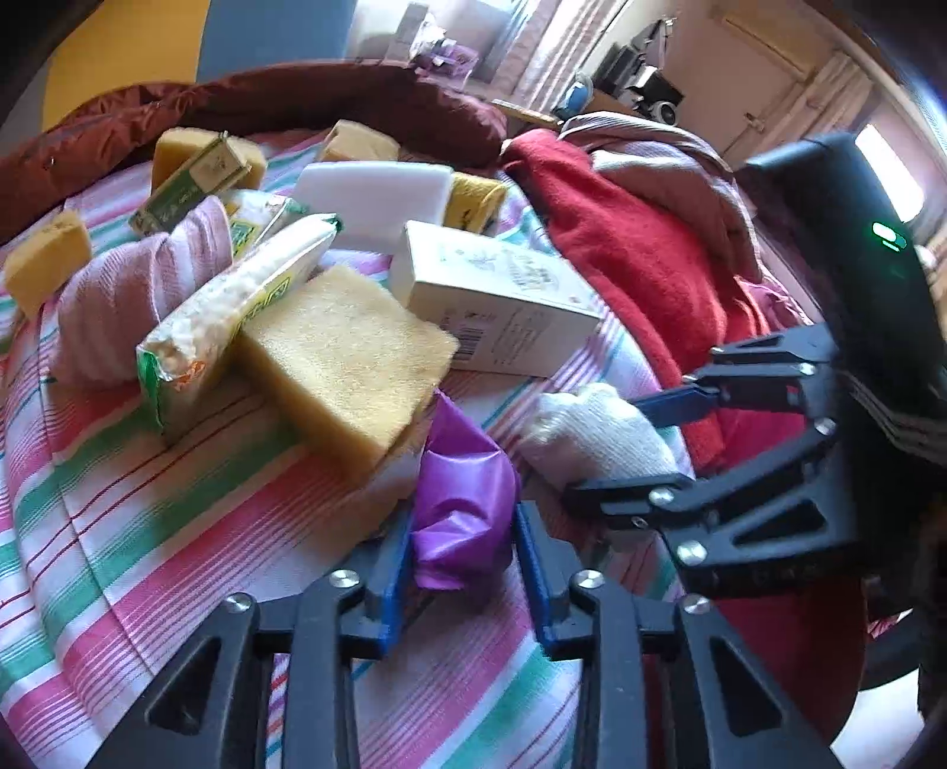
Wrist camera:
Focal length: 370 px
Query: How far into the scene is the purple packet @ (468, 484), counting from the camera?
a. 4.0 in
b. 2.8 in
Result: a.
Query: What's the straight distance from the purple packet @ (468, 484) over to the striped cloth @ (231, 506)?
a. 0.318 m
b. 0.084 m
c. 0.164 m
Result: b.
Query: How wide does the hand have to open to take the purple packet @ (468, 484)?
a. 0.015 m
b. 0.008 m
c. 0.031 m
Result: c.
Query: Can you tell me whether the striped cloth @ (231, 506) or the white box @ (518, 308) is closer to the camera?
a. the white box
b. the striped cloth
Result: b.
